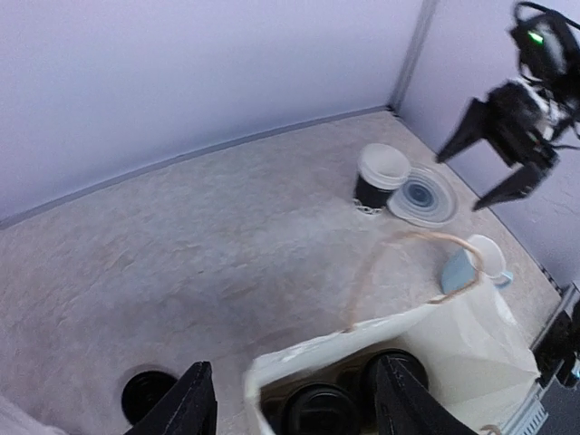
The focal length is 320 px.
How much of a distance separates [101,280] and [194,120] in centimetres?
36.9

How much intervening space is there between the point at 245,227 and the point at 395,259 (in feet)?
0.914

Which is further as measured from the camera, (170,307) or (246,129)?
(246,129)

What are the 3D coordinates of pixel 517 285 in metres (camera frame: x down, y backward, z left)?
(0.143, -0.555, -0.481)

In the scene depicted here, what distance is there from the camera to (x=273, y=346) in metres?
0.442

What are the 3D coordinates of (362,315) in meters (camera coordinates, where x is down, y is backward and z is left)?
(0.156, -0.487, -0.113)

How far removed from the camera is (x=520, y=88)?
19.0 cm

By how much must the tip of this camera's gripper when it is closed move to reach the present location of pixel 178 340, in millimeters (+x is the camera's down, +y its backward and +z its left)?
(128, -332, 165)

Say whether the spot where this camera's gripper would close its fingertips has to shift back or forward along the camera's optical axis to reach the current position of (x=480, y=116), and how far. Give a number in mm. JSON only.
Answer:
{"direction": "forward", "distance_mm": 168}

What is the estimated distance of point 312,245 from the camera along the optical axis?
56.1 cm

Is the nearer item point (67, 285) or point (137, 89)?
point (67, 285)

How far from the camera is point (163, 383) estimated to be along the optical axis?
36.5 centimetres

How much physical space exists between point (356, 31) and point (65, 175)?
71.9 cm

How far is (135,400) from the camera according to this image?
1.108 ft

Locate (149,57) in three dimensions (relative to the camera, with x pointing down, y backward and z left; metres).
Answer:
(-0.281, -0.476, 0.249)

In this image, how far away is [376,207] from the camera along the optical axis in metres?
0.591

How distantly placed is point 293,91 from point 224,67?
0.195 meters

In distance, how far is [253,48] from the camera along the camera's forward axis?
574 millimetres

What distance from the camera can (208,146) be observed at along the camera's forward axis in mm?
709

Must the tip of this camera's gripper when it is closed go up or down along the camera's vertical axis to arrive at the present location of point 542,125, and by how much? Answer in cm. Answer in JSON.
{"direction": "up", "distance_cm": 13.4}

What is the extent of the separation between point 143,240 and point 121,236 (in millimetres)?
44

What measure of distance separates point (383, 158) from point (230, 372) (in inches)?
16.88

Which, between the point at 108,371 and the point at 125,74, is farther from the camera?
the point at 125,74

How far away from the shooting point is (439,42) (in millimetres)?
709

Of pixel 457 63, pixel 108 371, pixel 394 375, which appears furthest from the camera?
pixel 457 63

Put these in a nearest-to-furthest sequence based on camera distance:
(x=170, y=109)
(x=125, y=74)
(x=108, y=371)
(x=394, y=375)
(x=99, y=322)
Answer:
1. (x=394, y=375)
2. (x=108, y=371)
3. (x=99, y=322)
4. (x=125, y=74)
5. (x=170, y=109)

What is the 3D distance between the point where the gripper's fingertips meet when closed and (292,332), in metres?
0.383
